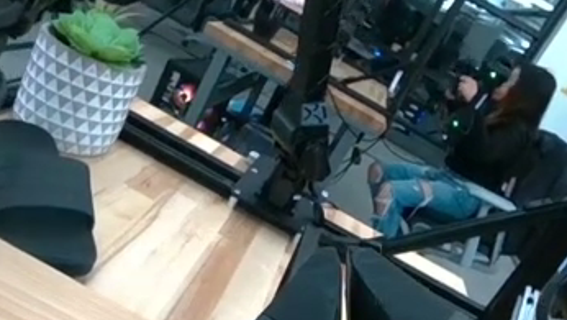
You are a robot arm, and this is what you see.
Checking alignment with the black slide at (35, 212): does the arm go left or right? Left.
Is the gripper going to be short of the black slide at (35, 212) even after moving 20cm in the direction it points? Yes.
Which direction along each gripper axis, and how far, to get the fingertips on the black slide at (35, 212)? Left by 23.2cm / down by 13.0cm / forward by 32.2cm.
